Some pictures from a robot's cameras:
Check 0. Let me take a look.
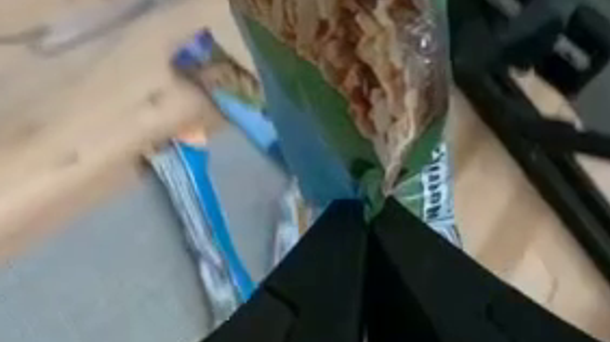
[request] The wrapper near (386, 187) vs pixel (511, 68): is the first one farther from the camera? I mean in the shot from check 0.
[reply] no
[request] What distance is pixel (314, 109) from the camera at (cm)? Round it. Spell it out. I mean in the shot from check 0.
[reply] eleven centimetres
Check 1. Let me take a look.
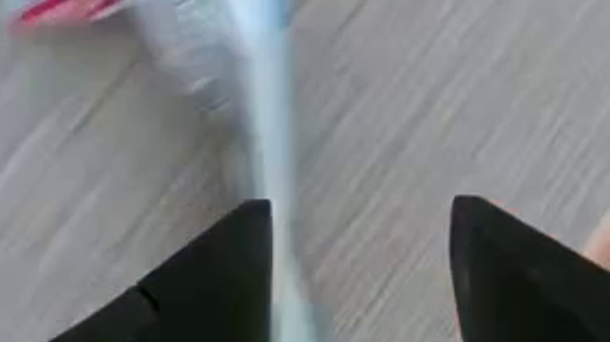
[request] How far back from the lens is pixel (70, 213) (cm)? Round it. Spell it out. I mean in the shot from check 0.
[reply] thirty-seven centimetres
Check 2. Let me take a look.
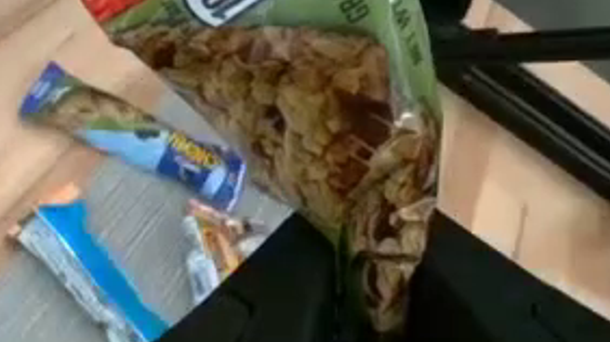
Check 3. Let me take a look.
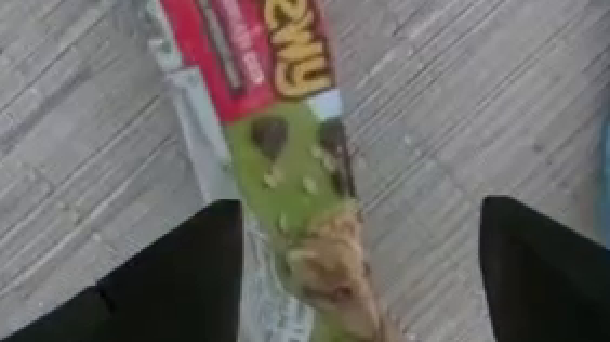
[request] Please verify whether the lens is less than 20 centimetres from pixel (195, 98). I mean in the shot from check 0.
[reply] no
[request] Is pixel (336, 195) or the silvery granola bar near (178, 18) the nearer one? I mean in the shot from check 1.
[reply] the silvery granola bar near (178, 18)
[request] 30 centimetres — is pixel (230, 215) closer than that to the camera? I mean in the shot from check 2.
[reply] no
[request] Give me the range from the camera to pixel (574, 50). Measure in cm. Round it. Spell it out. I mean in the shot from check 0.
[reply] forty-eight centimetres
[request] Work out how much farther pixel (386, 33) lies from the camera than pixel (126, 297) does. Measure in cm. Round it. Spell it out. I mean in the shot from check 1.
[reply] fourteen centimetres
